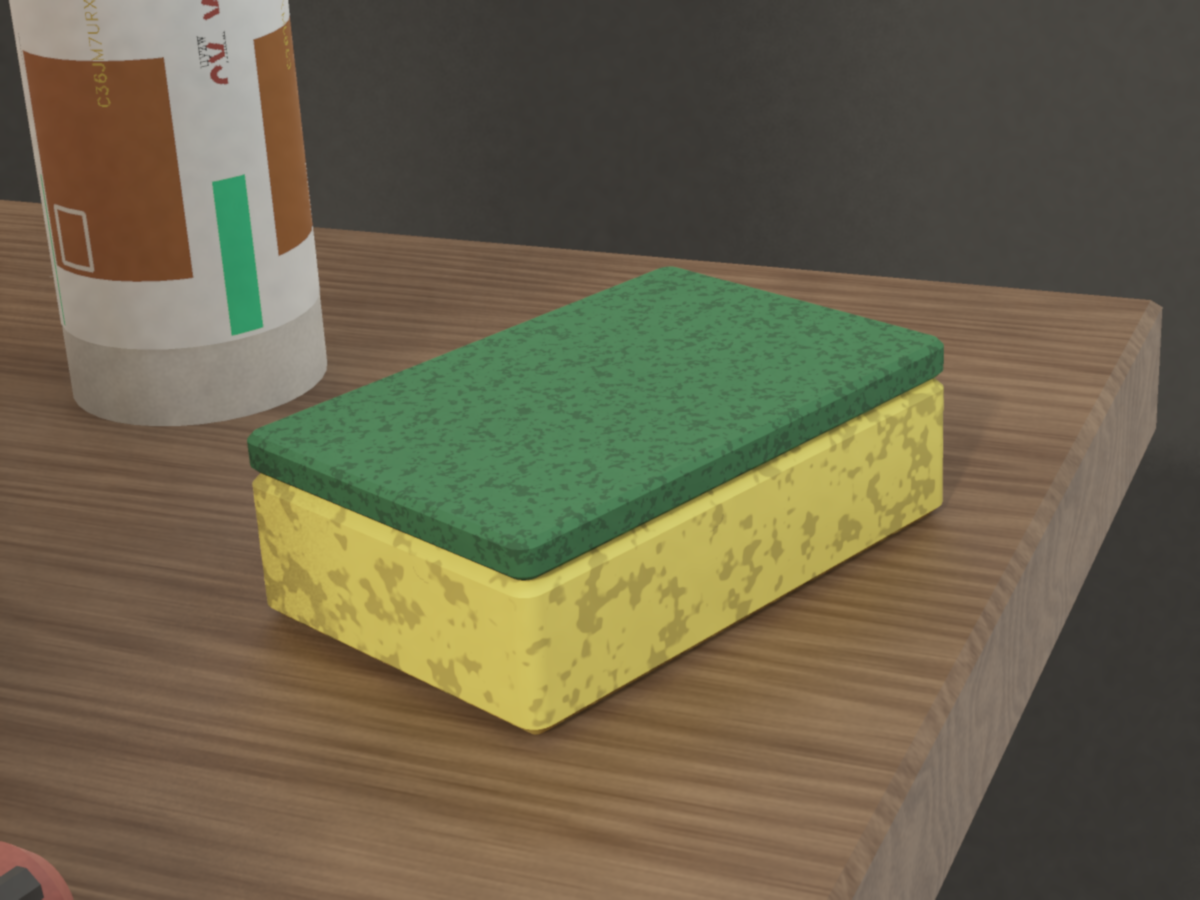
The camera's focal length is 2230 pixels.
Is it the case that the sponge at (597,487) lies farther from the camera than the spot at pixel (698,80)? Reply YES or NO.
NO

What is the depth value of the spot at pixel (601,13)? [m] Reply in plain English.
It's 0.738 m away.

Tell me the distance from the camera to the spot at pixel (567,684). [m] Reply in plain English.
Estimated at 0.299 m.

Please report the distance between the lens and the spot at pixel (571,505). [m] Reply in plain English.
The camera is 0.296 m from the spot at pixel (571,505).

How far from the sponge at (597,487) is the spot at pixel (591,569)? [m] Reply in plain English.
Just about 0.012 m.

How far is the spot at pixel (591,569) from where the picture was taken? [m] Reply in plain English.
Somewhere near 0.296 m.

depth of the spot at pixel (1171,634)
[m] Reply in plain English.
Estimated at 0.746 m.

